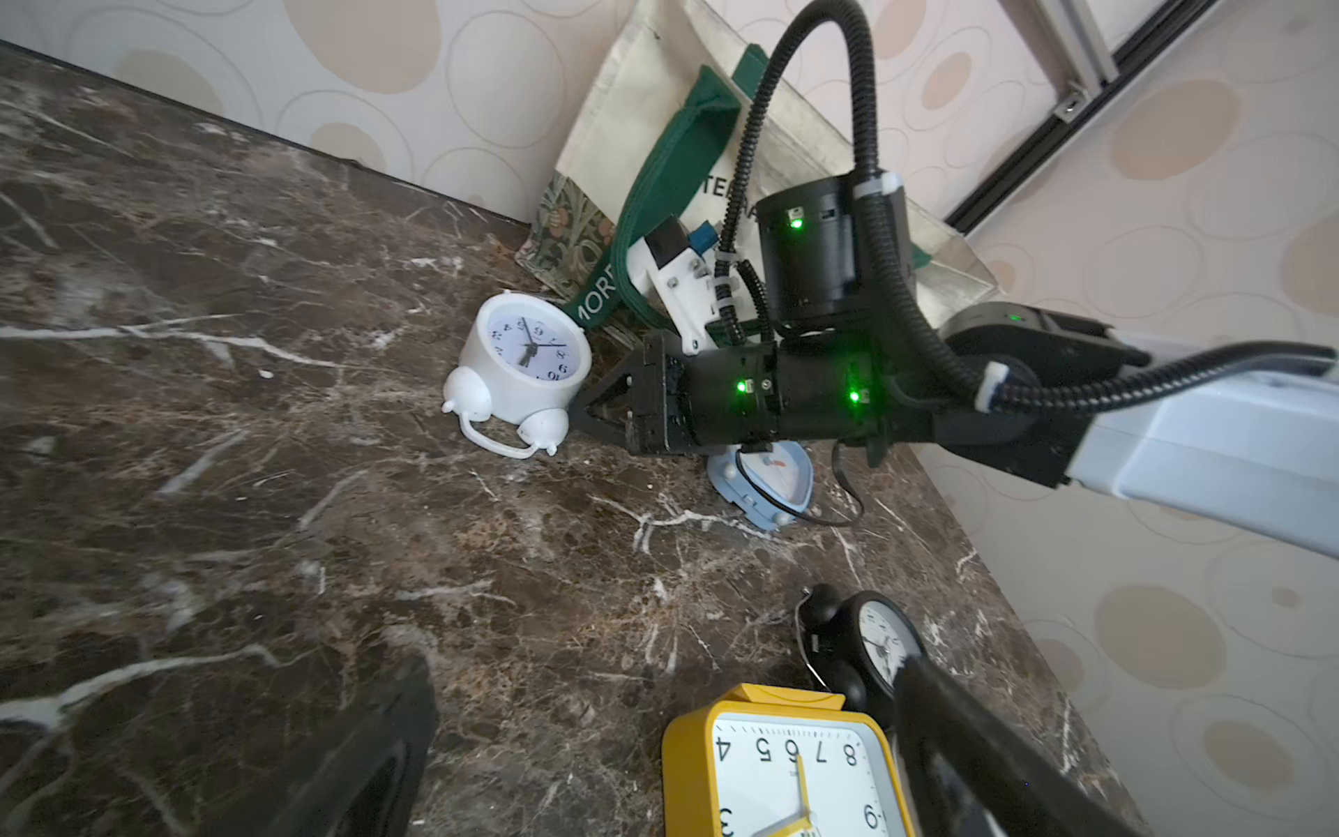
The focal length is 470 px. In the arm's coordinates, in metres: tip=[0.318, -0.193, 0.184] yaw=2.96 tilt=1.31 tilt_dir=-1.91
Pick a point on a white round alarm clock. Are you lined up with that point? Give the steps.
White round alarm clock: at (523, 370)
Where the gripper would land if lowered straight down: (446, 811)
Offset right in the image ≈ -0.028 m (as if seen from straight overhead; perspective puts the point's pixel right of the landing spot)
Offset up in the image ≈ 0.227 m
Image right, in the arm's axes = (cos(yaw), sin(yaw)) = (cos(2.96), sin(2.96)) = (-0.984, 0.181)
Image up, in the arm's axes = (-sin(yaw), cos(yaw)) = (-0.181, -0.984)
Move = offset right * image right + offset up * image up = -0.028 * (-0.984, 0.181) + 0.227 * (-0.181, -0.984) = (-0.014, -0.228) m
Goal = tip + move = (0.318, -0.193) + (-0.014, -0.228) = (0.304, -0.421) m
Length of the move = sqrt((-0.014)^2 + (-0.228)^2) = 0.228 m
Lined up (within 0.02 m)? 0.228 >= 0.02, so no
